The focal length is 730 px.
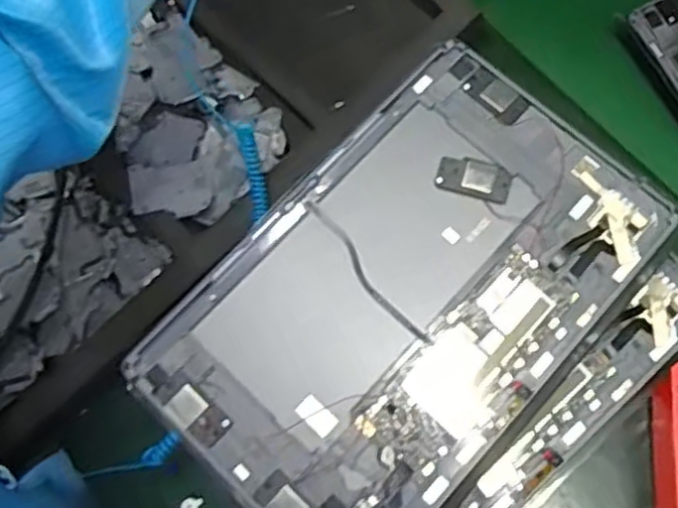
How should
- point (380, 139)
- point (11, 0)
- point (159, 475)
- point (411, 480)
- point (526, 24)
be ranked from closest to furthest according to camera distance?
point (11, 0) → point (411, 480) → point (380, 139) → point (159, 475) → point (526, 24)

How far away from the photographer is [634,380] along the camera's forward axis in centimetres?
37.8

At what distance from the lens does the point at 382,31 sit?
489 millimetres

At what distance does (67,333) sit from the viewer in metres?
0.469

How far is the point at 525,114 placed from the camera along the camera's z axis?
15.75 inches

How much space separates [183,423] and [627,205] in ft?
0.839

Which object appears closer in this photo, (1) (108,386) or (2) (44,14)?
(2) (44,14)

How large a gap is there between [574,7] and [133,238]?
13.25 inches

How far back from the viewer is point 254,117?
1.601ft

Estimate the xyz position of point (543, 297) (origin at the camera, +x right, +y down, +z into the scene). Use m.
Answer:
(0.106, 0.023, 0.370)

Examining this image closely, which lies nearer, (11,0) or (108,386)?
(11,0)

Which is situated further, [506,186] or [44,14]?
[506,186]

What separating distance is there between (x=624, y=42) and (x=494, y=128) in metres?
0.151

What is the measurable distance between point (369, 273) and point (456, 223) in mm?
54

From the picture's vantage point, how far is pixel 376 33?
0.491 m

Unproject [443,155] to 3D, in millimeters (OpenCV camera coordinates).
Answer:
(58, -55, 402)

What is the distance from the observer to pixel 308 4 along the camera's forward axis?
0.512 metres

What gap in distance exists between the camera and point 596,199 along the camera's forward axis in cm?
37.9

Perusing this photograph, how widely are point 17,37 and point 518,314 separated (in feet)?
0.866

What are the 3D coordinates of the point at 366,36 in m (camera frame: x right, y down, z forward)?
(0.019, -0.147, 0.492)

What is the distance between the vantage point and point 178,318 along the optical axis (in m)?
0.399

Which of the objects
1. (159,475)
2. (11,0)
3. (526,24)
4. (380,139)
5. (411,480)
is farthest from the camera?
(526,24)

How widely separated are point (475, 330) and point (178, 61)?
11.03 inches
